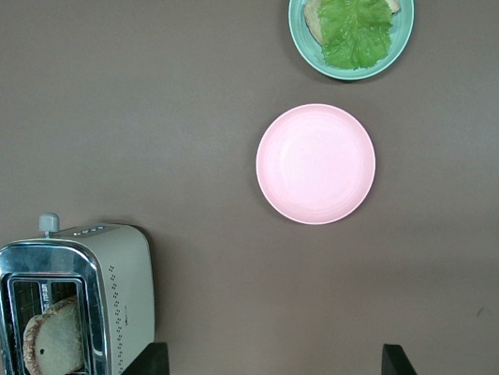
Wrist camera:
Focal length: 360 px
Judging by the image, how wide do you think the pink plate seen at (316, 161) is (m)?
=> About 0.202 meters, judging by the image.
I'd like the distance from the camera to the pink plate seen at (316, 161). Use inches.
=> That's 24.8 inches.
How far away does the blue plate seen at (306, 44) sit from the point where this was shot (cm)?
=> 59.2 centimeters from the camera.
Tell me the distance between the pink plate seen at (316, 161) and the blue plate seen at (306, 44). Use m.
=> Best guess: 0.190 meters.
